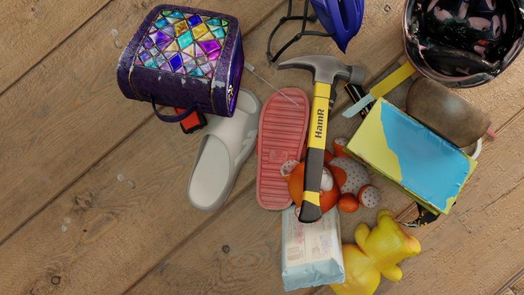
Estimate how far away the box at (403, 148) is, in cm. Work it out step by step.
Edge pixels: (361, 123), (461, 189)
True span across the line of sight: about 22.3 cm
Span in the image = sqrt((461 - 361)^2 + (189 - 123)^2) = 120 px
Focal length: about 500 px
Distance = focal length * true span / span in the image = 500 * 22.3 / 120 = 92.9 cm
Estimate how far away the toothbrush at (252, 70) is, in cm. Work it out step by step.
Edge pixels: (244, 63), (298, 105)
True span across the line of sight: about 13.7 cm
Span in the image = sqrt((298 - 244)^2 + (105 - 63)^2) = 68 px
Distance = focal length * true span / span in the image = 500 * 13.7 / 68 = 100.7 cm
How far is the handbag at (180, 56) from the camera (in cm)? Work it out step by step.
Edge pixels: (117, 64), (243, 64)
True span across the line of sight: about 24.1 cm
Span in the image = 243 - 117 = 126 px
Distance = focal length * true span / span in the image = 500 * 24.1 / 126 = 95.6 cm
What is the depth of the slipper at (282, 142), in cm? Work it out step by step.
Edge pixels: (288, 87), (271, 210)
True span across the line of sight: about 25.1 cm
Span in the image = sqrt((288 - 271)^2 + (210 - 87)^2) = 124 px
Distance = focal length * true span / span in the image = 500 * 25.1 / 124 = 101.2 cm
